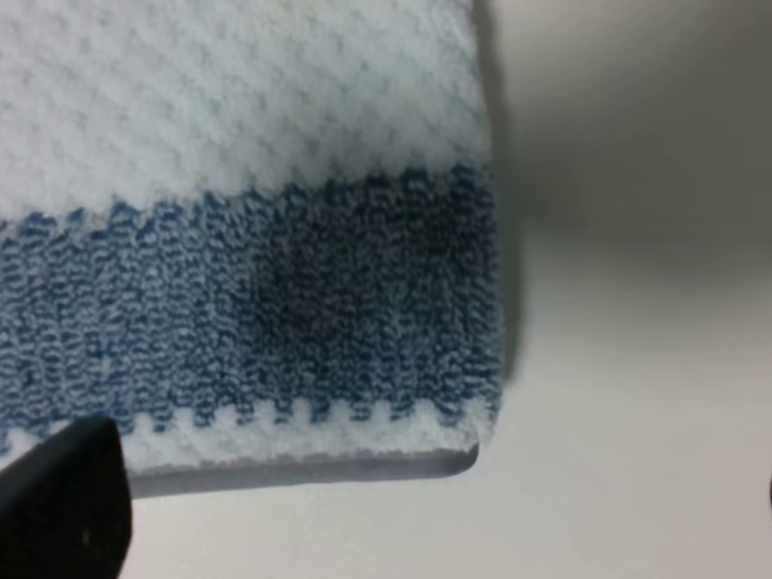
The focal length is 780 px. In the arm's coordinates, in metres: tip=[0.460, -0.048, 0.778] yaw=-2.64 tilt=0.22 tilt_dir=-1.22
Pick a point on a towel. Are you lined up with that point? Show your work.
Towel: at (298, 333)
Where the gripper would land: (432, 400)
Gap right in the picture ≈ -0.026 m
Gap up in the picture ≈ 0.011 m
Picture right, in the arm's axes = (cos(yaw), sin(yaw)) = (cos(-2.64), sin(-2.64)) = (-0.877, -0.481)
Picture up, in the arm's axes = (-sin(yaw), cos(yaw)) = (0.481, -0.877)
Move = gap right × picture right + gap up × picture up = -0.026 × (-0.877, -0.481) + 0.011 × (0.481, -0.877) = (0.028, 0.003) m
Target = tip + move = (0.460, -0.048) + (0.028, 0.003) = (0.488, -0.045) m
Distance to move = √(0.028² + 0.003²) = 0.028 m
Lined up (within 0.02 m)? 0.028 ≥ 0.02, so no
